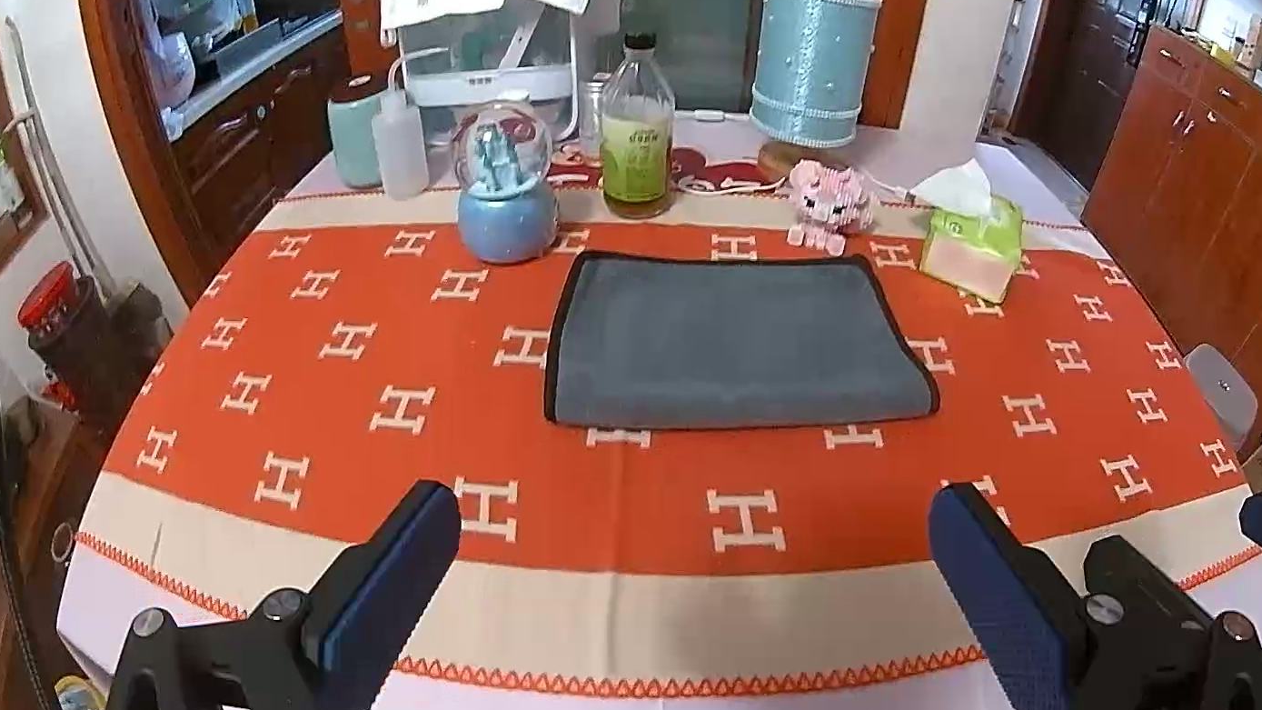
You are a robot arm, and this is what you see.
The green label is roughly seven centimetres across.
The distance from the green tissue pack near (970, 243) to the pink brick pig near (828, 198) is fifteen centimetres.
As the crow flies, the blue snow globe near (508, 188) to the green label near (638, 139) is thirteen centimetres.
